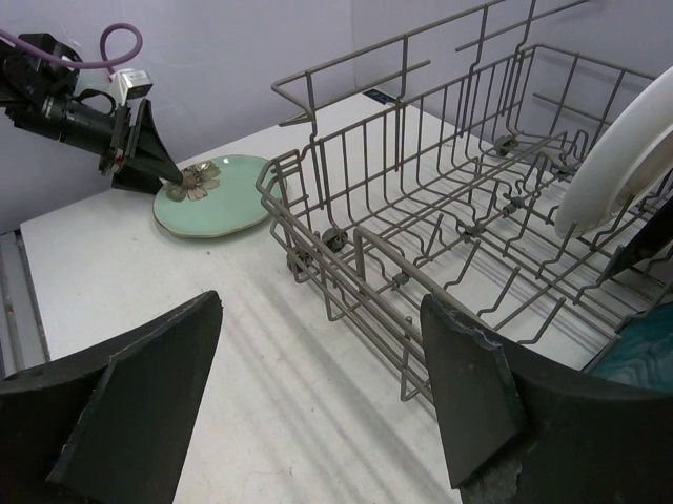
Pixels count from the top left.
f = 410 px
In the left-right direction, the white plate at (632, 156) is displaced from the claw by 25.7 centimetres right.
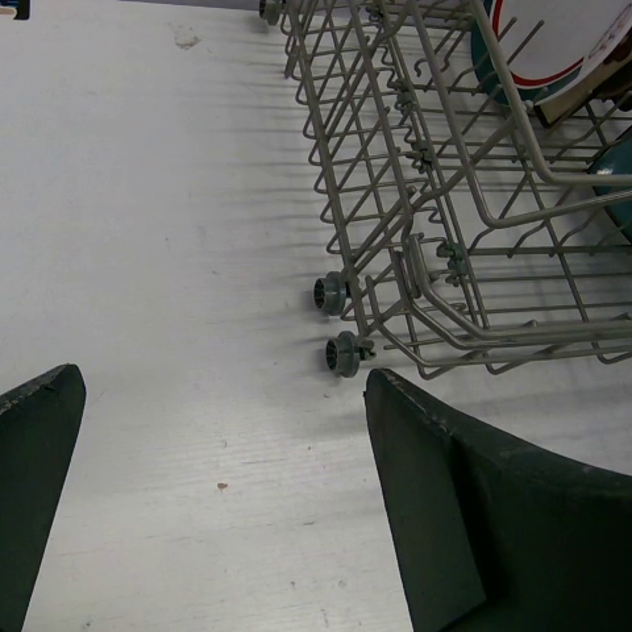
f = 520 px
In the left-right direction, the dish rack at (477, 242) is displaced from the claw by 21.6 centimetres right.
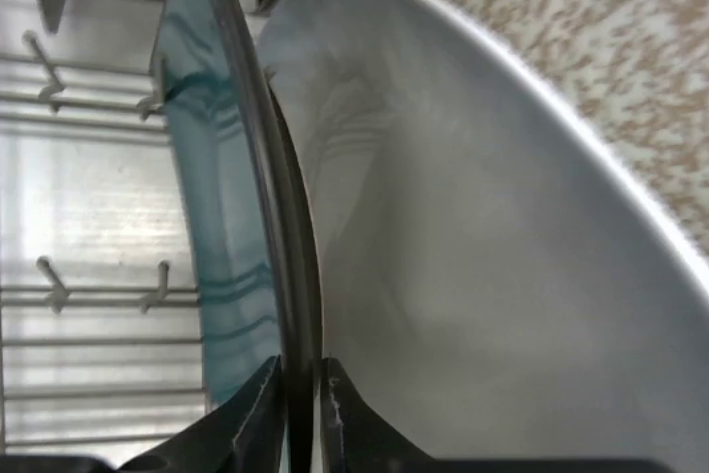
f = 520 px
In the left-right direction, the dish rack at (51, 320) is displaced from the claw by 15.1 centimetres left.
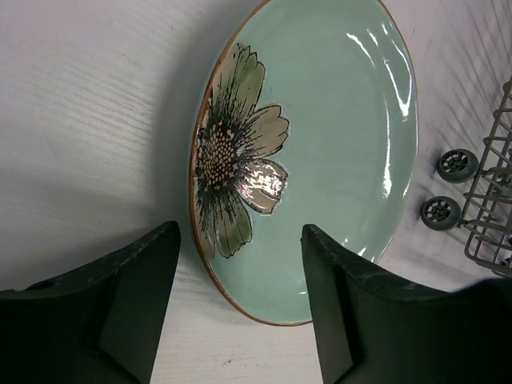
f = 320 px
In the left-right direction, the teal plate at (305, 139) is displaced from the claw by 3.9 centimetres right.
